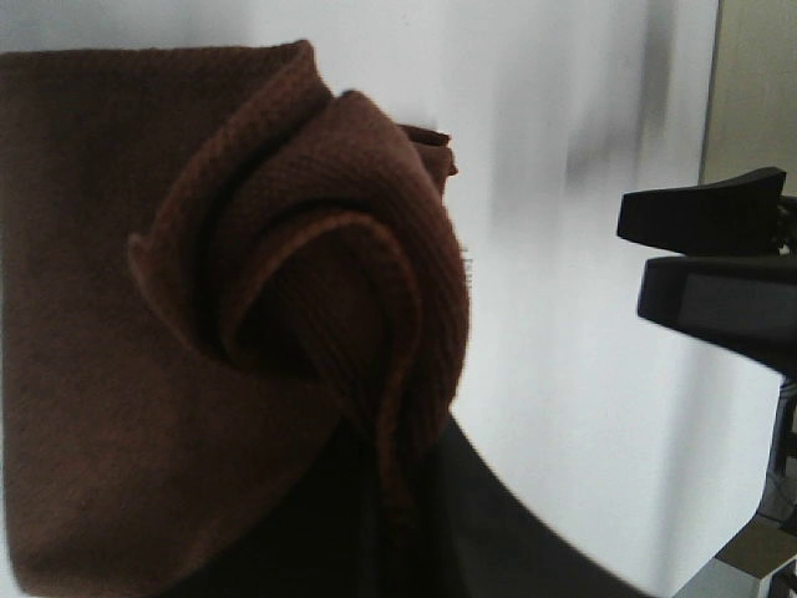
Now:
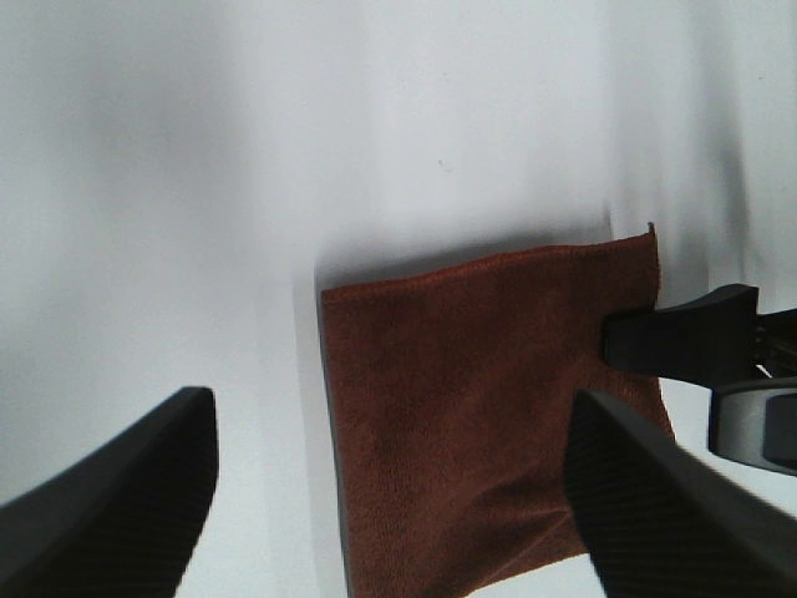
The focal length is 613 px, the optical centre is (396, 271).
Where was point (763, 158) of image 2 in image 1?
[610, 35]
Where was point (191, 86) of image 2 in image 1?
out of view
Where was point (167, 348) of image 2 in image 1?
out of view
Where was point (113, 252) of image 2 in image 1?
out of view
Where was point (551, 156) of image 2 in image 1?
out of view
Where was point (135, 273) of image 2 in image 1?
out of view
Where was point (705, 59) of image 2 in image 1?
out of view
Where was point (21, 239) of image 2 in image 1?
out of view
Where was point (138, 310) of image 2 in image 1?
out of view
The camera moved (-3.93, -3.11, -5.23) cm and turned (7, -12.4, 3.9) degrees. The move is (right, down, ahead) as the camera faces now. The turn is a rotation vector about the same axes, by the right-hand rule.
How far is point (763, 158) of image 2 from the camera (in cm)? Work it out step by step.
In image 1: (610, 35)
Lens distortion: small
Without the rotation = (610, 35) rotated by (-7, 12.4, -3.9) degrees = (745, 79)
Parallax in y = 79 - 158 = -79 px
Pixels from centre = 79 - 271 = -192 px
Depth = (focal length * move down - pixels from centre * move ahead) / parallax = (613 * (-3.11) - (-192) * (-5.23)) / (-79) = (-1906.43 - 1004.16) / (-79) = -2910.59 / (-79) = 36.8 cm
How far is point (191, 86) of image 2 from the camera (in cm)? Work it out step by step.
In image 1: out of view, so can't triangulate
Estimated depth: about 21.8 cm
